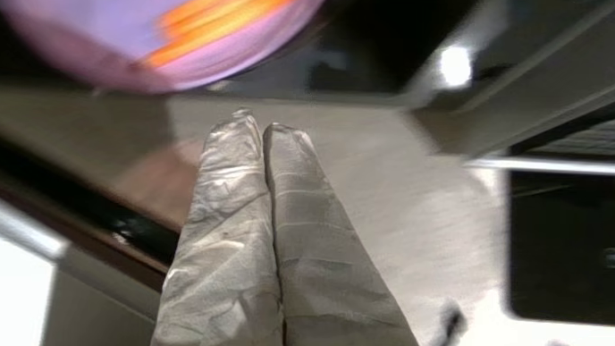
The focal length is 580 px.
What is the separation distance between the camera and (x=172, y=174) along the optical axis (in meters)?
0.387

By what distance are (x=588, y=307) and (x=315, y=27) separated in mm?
245

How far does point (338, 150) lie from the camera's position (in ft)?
1.325

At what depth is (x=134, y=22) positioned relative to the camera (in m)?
0.317

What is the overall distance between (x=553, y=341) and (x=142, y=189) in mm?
279

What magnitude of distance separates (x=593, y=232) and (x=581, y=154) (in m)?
0.097

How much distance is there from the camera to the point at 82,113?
37.9 cm

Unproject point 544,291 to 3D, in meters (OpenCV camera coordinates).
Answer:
(0.147, 0.074, 0.402)

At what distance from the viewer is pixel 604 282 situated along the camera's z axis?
404mm

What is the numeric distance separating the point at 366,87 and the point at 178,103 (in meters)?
0.126

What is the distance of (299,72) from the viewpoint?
1.162 feet

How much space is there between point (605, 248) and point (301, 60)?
0.227 m

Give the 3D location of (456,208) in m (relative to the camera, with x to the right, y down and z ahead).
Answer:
(0.095, 0.023, 0.405)

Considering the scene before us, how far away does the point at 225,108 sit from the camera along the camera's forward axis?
0.391 meters

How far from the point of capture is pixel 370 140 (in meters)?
0.407

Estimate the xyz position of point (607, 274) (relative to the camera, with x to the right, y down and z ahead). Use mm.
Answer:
(184, 64, 405)

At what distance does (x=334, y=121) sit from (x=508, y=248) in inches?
5.39

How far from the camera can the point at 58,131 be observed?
371mm
